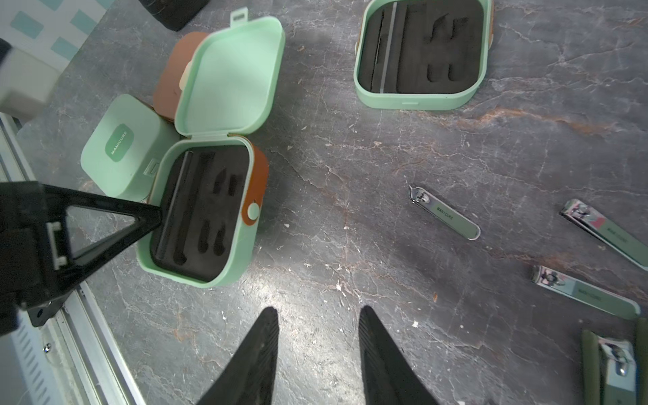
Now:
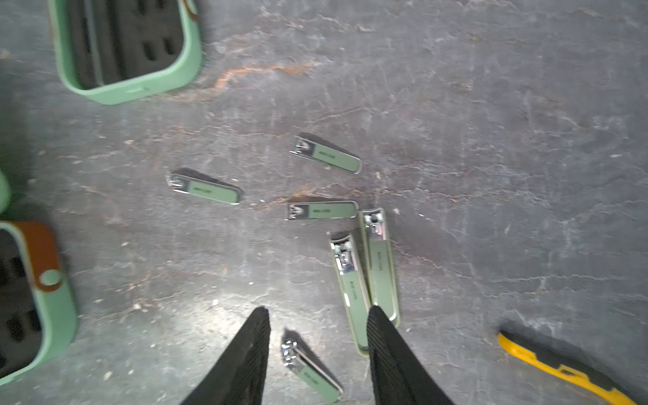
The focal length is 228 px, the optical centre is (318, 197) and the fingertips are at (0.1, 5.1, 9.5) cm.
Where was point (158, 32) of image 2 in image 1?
[441, 59]
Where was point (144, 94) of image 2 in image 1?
[410, 108]
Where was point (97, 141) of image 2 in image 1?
[350, 133]
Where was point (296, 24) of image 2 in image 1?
[601, 81]
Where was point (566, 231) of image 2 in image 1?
out of view
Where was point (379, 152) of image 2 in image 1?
out of view
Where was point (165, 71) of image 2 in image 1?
[450, 95]
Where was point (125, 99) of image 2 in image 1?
[389, 107]
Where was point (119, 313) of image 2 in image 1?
[321, 285]
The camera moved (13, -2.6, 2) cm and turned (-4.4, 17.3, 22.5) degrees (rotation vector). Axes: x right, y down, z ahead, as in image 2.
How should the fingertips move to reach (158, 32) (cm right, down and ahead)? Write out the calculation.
In image 1: (441, 59)
Lens distortion: small
Without the rotation = (441, 59) rotated by (4.4, -17.3, -22.5) degrees = (307, 22)
Disparity in x = 307 - 158 = 149 px
Pixels from centre = 307 - 318 = -11 px
Depth = (focal length · move right - pixels from centre · move ahead) / disparity = (228 · 13 - (-11) · 2) / 149 = (2964 - (-22)) / 149 = 2986 / 149 = 20.0 cm
Right of the camera ≈ -14.1 cm
Down from the camera ≈ -13.5 cm
Offset = (right, down, depth) - fingertips = (-14.1, -13.5, 20.0) - (0.1, 5.1, 9.5) = (-14.2, -18.6, 10.5) cm
Between the fingers? no
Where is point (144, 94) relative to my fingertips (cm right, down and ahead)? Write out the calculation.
In image 1: (410, 108)
Lens distortion: small
Without the rotation = (410, 108) rotated by (4.4, -17.3, -22.5) degrees = (297, 77)
Disparity in x = 297 - 144 = 153 px
Pixels from centre = 297 - 318 = -21 px
Depth = (focal length · move right - pixels from centre · move ahead) / disparity = (228 · 13 - (-21) · 2) / 153 = (2964 - (-42)) / 153 = 3006 / 153 = 19.6 cm
Right of the camera ≈ -15.0 cm
Down from the camera ≈ -8.3 cm
Offset = (right, down, depth) - fingertips = (-15.0, -8.3, 19.6) - (0.1, 5.1, 9.5) = (-15.1, -13.4, 10.1) cm
Between the fingers? no
